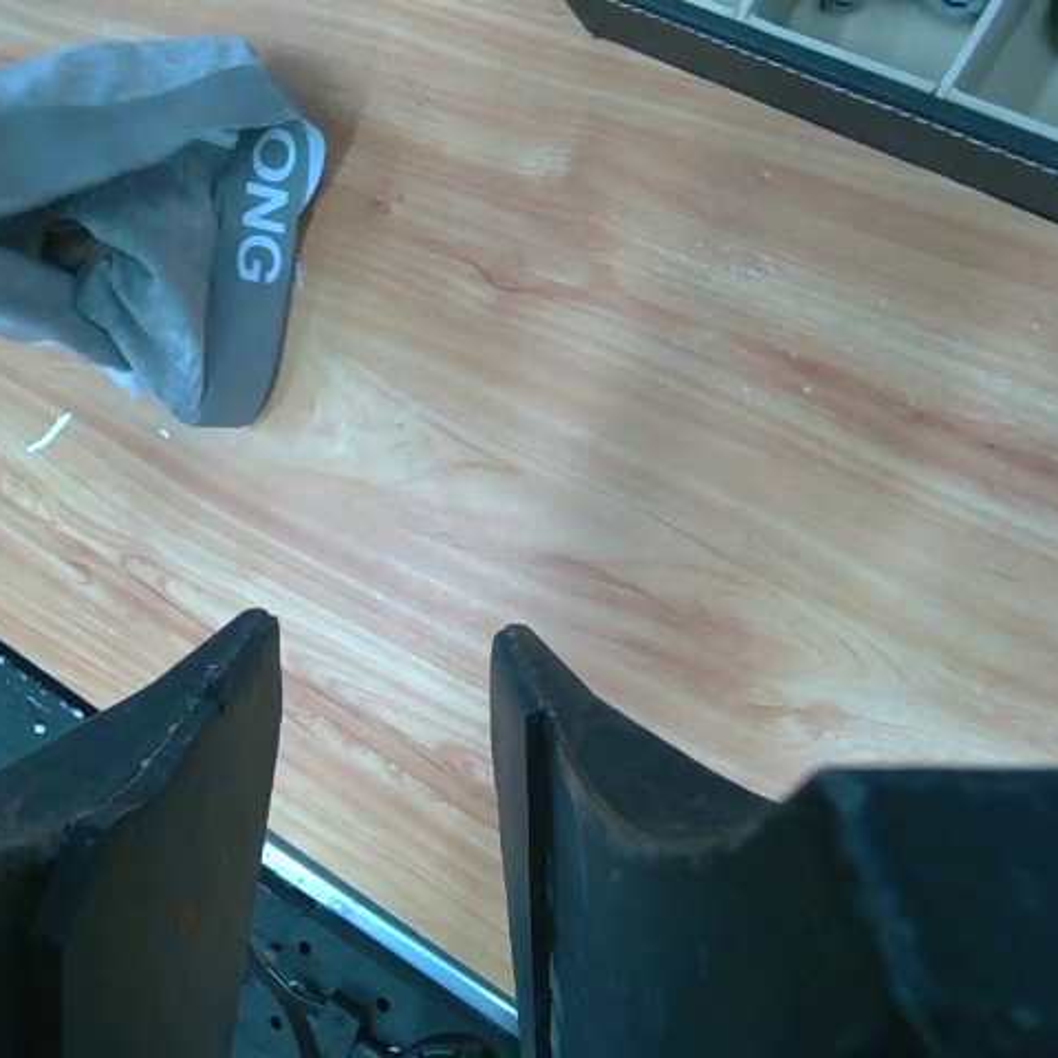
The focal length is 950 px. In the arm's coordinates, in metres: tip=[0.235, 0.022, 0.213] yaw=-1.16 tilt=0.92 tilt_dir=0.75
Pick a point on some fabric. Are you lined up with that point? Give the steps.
Fabric: pixel (49, 203)
Going straight down, the gripper lands at: (640, 556)
Gap right in the picture ≈ -0.184 m
Gap up in the picture ≈ 0.125 m
Picture right, in the arm's axes = (cos(yaw), sin(yaw)) = (cos(-1.16), sin(-1.16)) = (0.399, -0.917)
Picture up, in the arm's axes = (-sin(yaw), cos(yaw)) = (0.917, 0.399)
Move = gap right × picture right + gap up × picture up = -0.184 × (0.399, -0.917) + 0.125 × (0.917, 0.399) = (0.041, 0.219) m
Goal = tip + move = (0.235, 0.022) + (0.041, 0.219) = (0.276, 0.241) m
Length of the move = √(0.041² + 0.219²) = 0.223 m
Lined up (within 0.02 m)? 0.223 ≥ 0.02, so no
